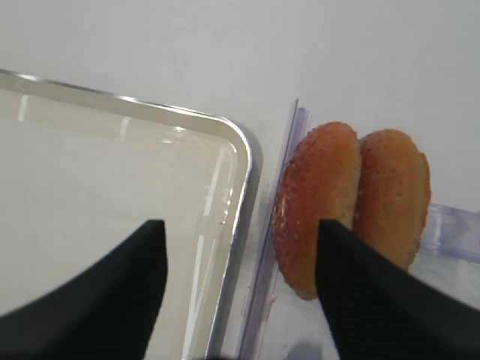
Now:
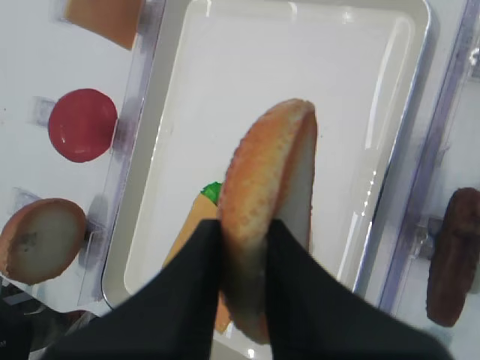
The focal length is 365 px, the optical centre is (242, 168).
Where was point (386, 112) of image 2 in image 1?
[209, 258]
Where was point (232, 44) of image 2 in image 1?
[7, 157]
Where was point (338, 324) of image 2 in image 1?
on the gripper
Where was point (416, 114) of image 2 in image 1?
[241, 259]
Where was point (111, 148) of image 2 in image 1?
out of view
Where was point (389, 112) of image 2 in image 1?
[212, 258]
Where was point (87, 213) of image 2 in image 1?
out of view
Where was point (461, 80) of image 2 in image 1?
hidden
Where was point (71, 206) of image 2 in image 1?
out of view
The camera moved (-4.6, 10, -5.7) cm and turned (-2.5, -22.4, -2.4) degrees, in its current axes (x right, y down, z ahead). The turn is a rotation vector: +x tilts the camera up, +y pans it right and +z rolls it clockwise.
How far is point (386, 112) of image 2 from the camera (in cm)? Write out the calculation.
In image 1: (209, 258)
Lens distortion: small
Without the rotation = (209, 258) rotated by (2.5, 22.4, 2.4) degrees = (351, 246)
Disparity in y = 246 - 112 = 134 px
Pixels from centre = 246 - 168 = 78 px
Depth = (focal length · move down - pixels from centre · move ahead) / disparity = (365 · 10 - 78 · (-5.7)) / 134 = (3650 - (-444.6)) / 134 = 4094.6 / 134 = 30.6 cm
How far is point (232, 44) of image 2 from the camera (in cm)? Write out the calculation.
In image 1: (7, 157)
Lens distortion: small
Without the rotation = (7, 157) rotated by (2.5, 22.4, 2.4) degrees = (176, 138)
Disparity in y = 138 - 44 = 94 px
Pixels from centre = 138 - 168 = -30 px
Depth = (focal length · move down - pixels from centre · move ahead) / disparity = (365 · 10 - (-30) · (-5.7)) / 94 = (3650 - 171) / 94 = 3479 / 94 = 37.0 cm
